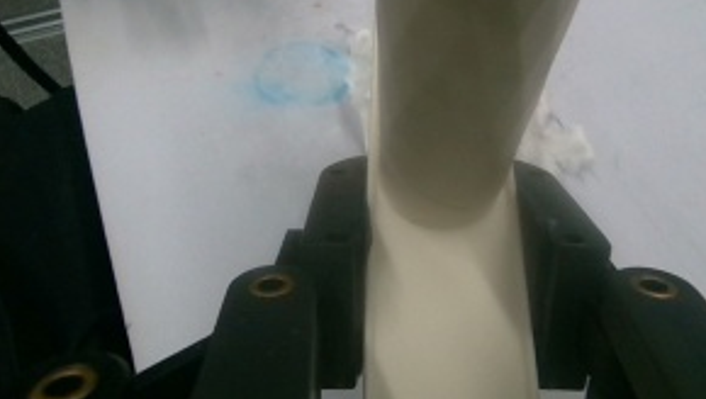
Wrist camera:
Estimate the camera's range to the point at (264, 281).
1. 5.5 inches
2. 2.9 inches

2. 2.9 inches

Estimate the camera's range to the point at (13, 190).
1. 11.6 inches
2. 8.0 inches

1. 11.6 inches

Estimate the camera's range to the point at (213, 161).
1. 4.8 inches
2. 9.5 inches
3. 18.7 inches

2. 9.5 inches

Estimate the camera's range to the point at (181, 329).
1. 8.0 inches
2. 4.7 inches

1. 8.0 inches

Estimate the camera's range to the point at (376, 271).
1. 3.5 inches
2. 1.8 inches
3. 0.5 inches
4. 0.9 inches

1. 3.5 inches

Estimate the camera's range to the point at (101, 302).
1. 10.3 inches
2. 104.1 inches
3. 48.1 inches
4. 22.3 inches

1. 10.3 inches

